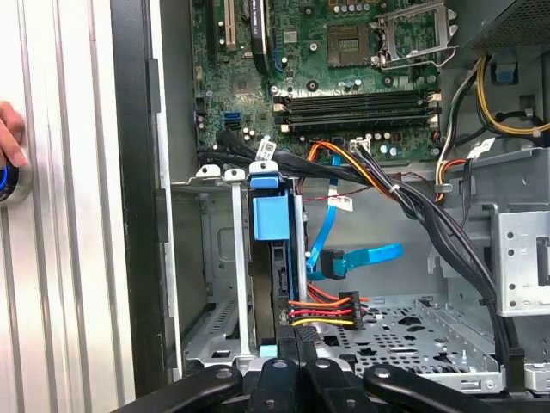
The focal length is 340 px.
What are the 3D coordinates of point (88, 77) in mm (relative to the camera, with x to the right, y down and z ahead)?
(-205, -148, 376)

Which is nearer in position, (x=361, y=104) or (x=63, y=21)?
(x=361, y=104)

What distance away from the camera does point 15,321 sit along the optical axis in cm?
38.5

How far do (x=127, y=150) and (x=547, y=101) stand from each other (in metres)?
0.394

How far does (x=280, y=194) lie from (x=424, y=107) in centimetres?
19.6

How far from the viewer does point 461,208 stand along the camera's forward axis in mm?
286

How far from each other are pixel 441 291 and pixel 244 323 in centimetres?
24.4

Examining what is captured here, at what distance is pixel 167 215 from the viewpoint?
7.90 inches

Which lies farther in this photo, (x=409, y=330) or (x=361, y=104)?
(x=361, y=104)

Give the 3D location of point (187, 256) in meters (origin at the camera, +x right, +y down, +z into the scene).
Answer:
(-0.075, 0.041, 0.302)

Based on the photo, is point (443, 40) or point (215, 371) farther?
point (443, 40)

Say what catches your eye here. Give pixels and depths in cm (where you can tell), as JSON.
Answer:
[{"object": "drive cage", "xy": [219, 285], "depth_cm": 36.7}, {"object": "blue data cable", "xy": [361, 256]}, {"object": "power plug", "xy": [357, 311], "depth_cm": 21.6}]

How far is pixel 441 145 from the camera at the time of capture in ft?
1.084

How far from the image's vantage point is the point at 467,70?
0.342 metres

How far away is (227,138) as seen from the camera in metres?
0.296

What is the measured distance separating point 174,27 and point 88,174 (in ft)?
0.618

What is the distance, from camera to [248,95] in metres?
0.346

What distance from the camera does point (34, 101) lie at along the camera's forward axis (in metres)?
0.379
